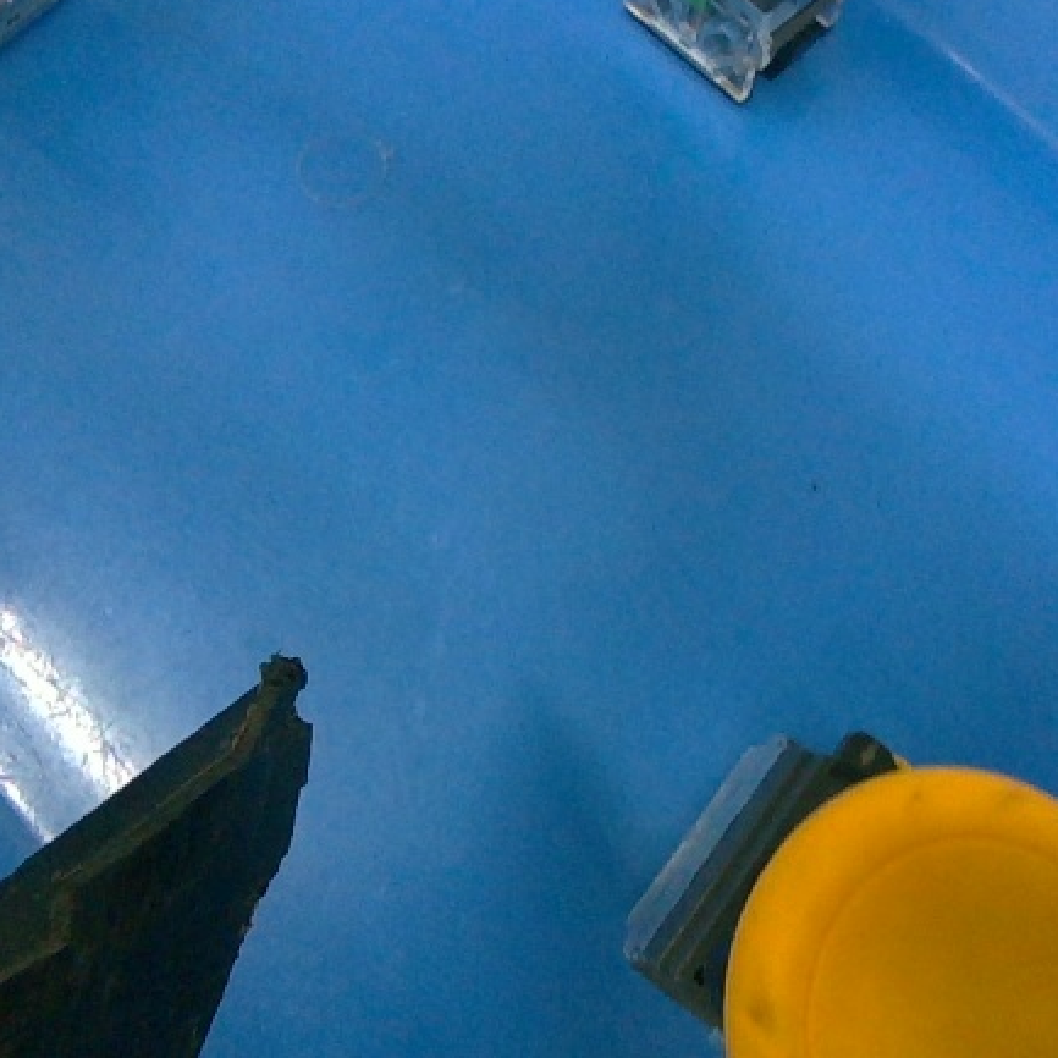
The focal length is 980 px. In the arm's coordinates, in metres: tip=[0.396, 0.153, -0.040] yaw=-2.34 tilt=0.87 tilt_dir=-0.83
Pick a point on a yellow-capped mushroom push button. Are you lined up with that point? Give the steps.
Yellow-capped mushroom push button: pixel (959, 912)
Where the gripper would land, going straight down: (649, 750)
Error right in the picture ≈ 0.016 m
Error up in the picture ≈ -0.017 m
Picture right, in the arm's axes = (cos(yaw), sin(yaw)) = (cos(-2.34), sin(-2.34)) = (-0.696, -0.718)
Picture up, in the arm's axes = (-sin(yaw), cos(yaw)) = (0.718, -0.696)
Move = error right · picture right + error up · picture up = 0.016 · (-0.696, -0.718) + (-0.017) · (0.718, -0.696) = (-0.023, 0.000) m
Goal = tip + move = (0.396, 0.153) + (-0.023, 0.000) = (0.373, 0.153) m
Distance to move = √((-0.023)² + 0.000²) = 0.023 m
Lined up (within 0.02 m)? 0.023 ≥ 0.02, so no
